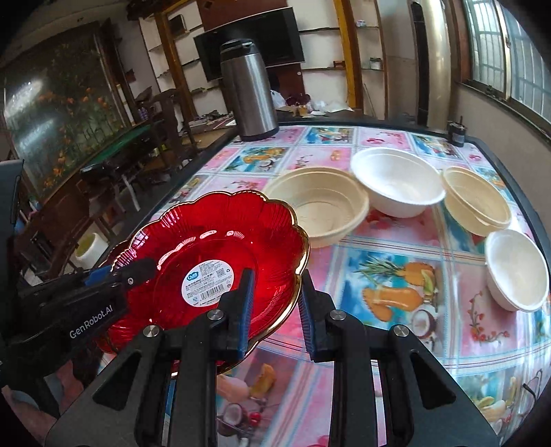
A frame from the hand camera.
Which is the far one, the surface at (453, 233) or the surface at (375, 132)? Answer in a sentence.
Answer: The surface at (375, 132) is more distant.
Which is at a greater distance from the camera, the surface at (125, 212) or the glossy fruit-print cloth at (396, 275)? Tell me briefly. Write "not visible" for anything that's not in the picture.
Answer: Farther: the surface at (125, 212)
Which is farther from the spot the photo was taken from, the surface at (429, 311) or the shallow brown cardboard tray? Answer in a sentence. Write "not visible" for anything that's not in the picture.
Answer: not visible
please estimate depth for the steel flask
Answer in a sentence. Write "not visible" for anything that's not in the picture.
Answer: The steel flask sits about 49.9 cm away.
